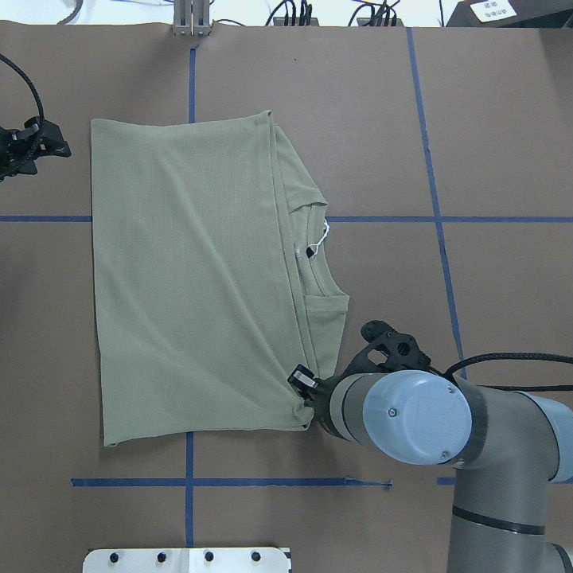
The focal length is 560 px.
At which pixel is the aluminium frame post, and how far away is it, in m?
(190, 17), 0.990 m
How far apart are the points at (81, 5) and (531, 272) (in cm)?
102.0
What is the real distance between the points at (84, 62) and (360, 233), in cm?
58.1
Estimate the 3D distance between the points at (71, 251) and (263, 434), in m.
0.408
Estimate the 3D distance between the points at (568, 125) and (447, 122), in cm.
21.3
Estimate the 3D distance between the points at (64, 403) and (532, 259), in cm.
75.2
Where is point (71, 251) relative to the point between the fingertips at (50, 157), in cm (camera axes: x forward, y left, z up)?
11.5, -0.1, -12.1
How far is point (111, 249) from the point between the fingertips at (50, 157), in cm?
16.8
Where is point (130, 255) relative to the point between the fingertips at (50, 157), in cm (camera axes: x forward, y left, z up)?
9.9, -9.8, -12.8
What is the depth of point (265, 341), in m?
0.812
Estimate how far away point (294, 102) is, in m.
0.982
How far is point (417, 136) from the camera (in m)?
0.960
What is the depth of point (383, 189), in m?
0.925
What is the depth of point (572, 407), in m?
0.799
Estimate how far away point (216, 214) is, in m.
0.893
